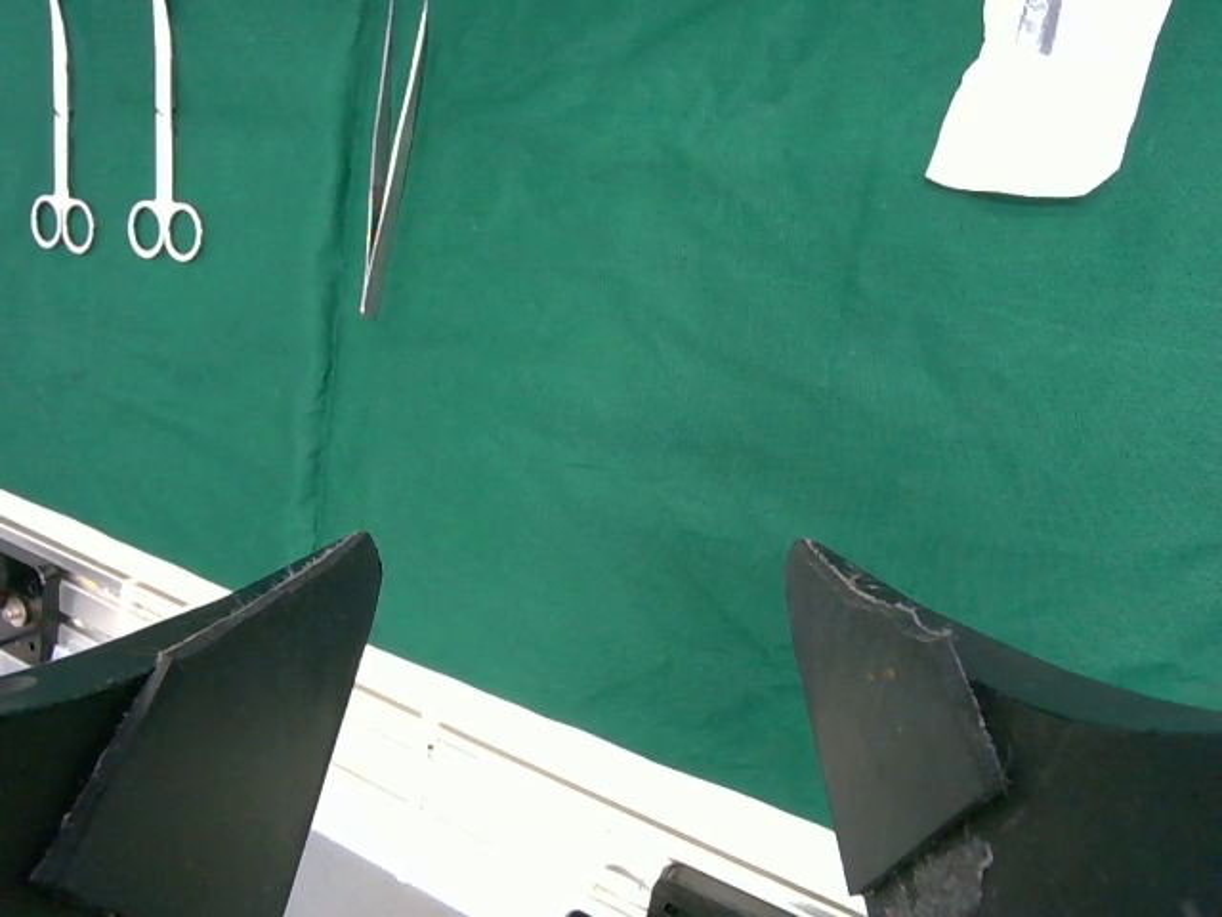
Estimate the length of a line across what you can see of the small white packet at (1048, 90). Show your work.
Actual size ≈ 4.9 cm
Edge pixels: (972, 67), (1135, 117)
Size in pixels = √((1135 - 972)² + (117 - 67)²) = 170 px
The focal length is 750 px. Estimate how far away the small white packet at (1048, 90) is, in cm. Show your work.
Depth = focal length × actual size / size in pixels = 750 × 4.9 / 170 = 21.6 cm
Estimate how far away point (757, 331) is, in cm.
27.2
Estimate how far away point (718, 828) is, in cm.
30.5
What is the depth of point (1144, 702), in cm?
7.2
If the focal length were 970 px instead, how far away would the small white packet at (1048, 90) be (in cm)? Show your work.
Depth = focal length × actual size / size in pixels = 970 × 4.9 / 170 = 28.0 cm
